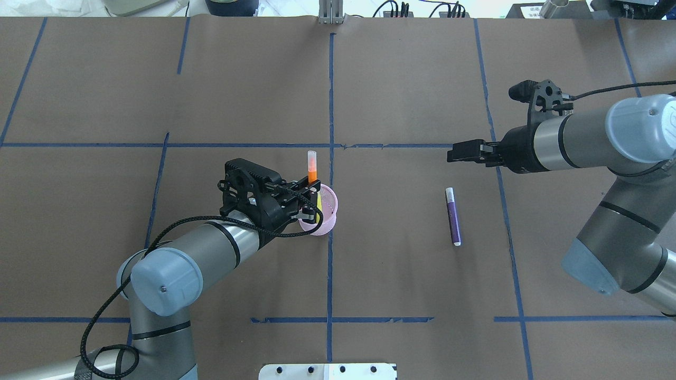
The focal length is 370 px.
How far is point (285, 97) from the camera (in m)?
0.94
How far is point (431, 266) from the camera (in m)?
0.80
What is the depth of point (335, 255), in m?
0.80
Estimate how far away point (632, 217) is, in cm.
47.1
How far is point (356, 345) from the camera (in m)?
0.74
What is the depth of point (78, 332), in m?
0.74
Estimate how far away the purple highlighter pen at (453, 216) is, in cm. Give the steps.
Endpoints: (448, 186), (458, 246)
Physical span: about 13.8 cm
Span in the image = sqrt((458 - 448)^2 + (246 - 186)^2) = 61 px
Depth = focal length * physical span / span in the image = 370 * 13.8 / 61 = 83.7 cm
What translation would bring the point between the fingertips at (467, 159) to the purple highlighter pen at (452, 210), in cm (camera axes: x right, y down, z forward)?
1.2, 10.6, 13.0
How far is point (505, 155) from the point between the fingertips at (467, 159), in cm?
12.9
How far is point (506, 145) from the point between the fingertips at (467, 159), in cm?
13.3
